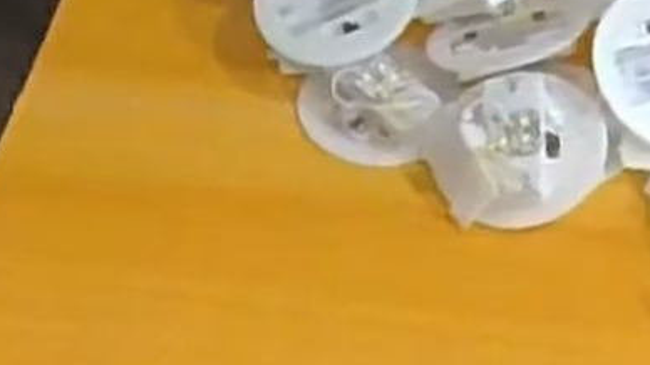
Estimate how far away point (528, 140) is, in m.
0.49
